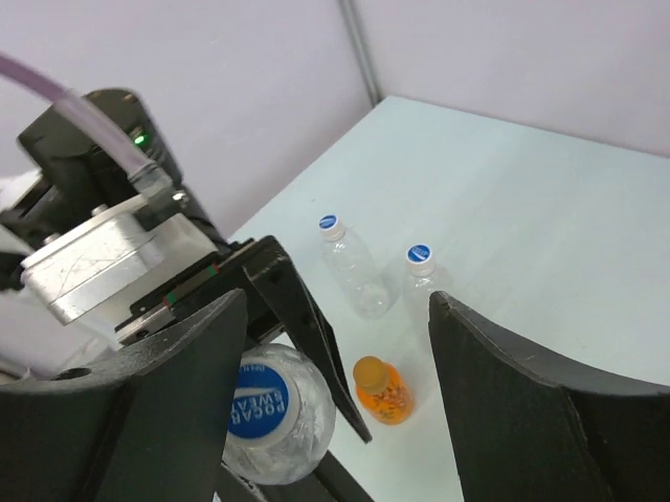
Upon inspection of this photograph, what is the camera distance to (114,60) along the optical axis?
68.9 centimetres

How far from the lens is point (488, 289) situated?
62.6 centimetres

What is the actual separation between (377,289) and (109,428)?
57.2 centimetres

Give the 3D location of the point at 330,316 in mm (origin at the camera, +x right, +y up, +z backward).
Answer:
(-16, -106, -695)

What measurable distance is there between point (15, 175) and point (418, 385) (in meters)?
0.71

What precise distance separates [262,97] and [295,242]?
0.33m

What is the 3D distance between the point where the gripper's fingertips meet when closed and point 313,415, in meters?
0.06

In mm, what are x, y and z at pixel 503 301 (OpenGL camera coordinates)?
(242, -72, -606)

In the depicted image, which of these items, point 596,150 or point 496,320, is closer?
point 496,320

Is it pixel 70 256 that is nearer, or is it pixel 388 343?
pixel 70 256

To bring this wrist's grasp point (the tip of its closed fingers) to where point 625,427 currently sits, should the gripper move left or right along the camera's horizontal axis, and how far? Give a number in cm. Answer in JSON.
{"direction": "right", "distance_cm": 3.6}

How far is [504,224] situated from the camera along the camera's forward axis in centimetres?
68.8

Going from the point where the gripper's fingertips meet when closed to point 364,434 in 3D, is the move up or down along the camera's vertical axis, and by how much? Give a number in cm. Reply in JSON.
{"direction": "down", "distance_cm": 8.4}

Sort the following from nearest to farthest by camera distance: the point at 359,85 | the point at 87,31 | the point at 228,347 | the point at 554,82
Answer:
the point at 228,347
the point at 87,31
the point at 554,82
the point at 359,85

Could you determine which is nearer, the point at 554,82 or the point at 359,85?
the point at 554,82

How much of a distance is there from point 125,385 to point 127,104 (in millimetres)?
183

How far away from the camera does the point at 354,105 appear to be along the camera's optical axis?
1.07m

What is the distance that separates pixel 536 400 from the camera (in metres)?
0.07

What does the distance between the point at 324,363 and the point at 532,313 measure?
1.518 feet

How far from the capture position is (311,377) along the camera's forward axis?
18.4 centimetres

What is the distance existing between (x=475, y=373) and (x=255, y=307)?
139 millimetres

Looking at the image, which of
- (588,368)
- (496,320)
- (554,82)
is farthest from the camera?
(554,82)

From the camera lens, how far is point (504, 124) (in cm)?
83.6

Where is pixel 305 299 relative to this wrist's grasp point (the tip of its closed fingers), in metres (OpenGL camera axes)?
(-0.016, -0.006, -0.054)

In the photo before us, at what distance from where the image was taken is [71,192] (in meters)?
0.20

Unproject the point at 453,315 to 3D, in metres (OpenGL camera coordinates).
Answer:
(0.033, -0.018, -0.117)

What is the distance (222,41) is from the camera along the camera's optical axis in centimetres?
78.8
